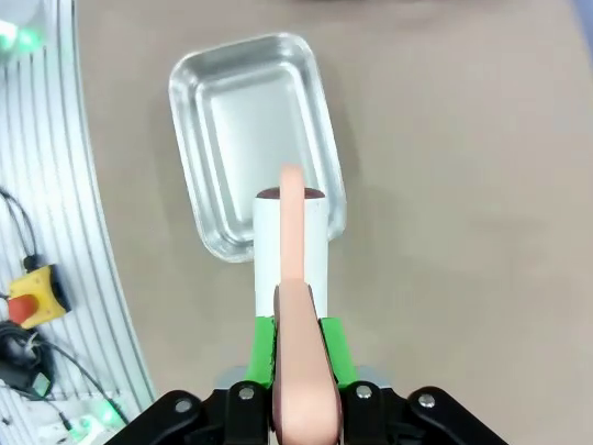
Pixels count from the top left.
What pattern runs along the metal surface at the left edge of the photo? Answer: It has long parallel lines or grooves running along it.
How far from the camera would you say the point at (297, 260) is, in meters? Answer: 0.180 m.
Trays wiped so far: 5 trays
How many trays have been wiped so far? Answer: So far, 5 trays have been wiped.
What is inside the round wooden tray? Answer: The tray is rectangular and metal, and looks empty.
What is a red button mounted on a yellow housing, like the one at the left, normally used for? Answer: It is normally used to stop a machine quickly in an emergency.
what is distance between the point at (297, 260) and the steel pan at (231, 118)
In meters, please. Answer: 0.240 m.
